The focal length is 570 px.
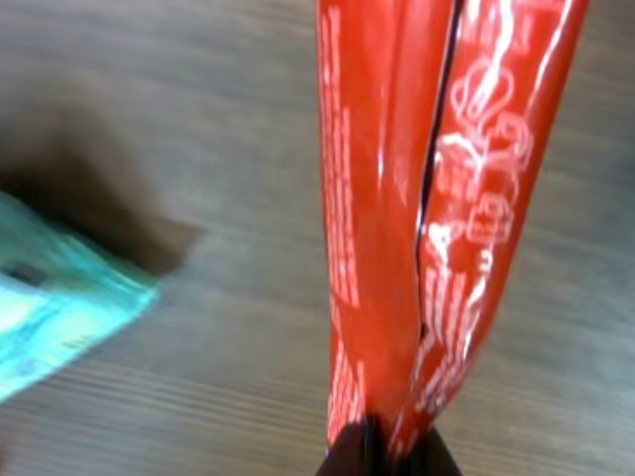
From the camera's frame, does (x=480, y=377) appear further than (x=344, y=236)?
Yes

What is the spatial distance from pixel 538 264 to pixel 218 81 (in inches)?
3.99

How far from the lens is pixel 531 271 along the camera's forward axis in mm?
158

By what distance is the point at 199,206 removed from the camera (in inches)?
6.92

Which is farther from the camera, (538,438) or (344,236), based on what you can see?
(538,438)

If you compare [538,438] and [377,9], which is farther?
[538,438]

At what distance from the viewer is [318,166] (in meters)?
0.159

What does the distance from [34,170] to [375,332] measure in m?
0.141

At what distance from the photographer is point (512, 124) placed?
63 millimetres

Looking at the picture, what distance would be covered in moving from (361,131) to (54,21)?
12.2 cm

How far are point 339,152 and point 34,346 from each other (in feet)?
0.469

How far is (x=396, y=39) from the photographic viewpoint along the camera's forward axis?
0.061m

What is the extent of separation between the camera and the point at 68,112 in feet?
0.558

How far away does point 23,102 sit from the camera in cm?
17.2

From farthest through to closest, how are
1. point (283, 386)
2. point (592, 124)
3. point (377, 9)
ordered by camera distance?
point (283, 386)
point (592, 124)
point (377, 9)

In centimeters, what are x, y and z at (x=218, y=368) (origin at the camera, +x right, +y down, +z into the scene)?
(-3.4, 4.7, 21.0)

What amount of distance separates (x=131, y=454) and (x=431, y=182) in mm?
226

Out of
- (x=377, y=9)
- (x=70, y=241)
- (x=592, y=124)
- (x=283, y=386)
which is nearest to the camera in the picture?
(x=377, y=9)

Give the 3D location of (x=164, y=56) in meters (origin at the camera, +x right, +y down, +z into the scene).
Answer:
(-0.039, -0.047, 0.154)

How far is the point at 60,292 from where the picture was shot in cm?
16.4

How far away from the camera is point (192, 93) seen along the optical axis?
15.7cm

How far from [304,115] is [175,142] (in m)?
0.039

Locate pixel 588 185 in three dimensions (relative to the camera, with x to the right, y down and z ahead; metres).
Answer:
(0.071, -0.014, 0.141)
